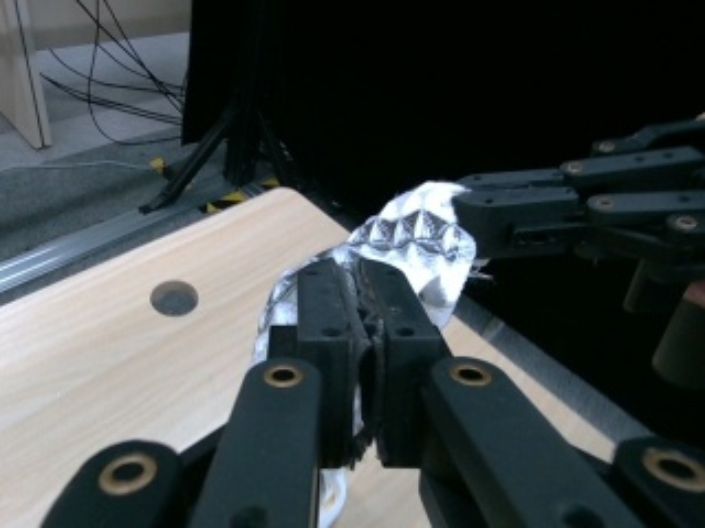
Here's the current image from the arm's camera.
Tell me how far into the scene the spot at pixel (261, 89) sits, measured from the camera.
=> 1.36m
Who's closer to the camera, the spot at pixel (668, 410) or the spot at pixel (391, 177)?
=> the spot at pixel (668, 410)
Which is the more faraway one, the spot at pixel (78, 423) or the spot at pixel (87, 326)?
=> the spot at pixel (87, 326)
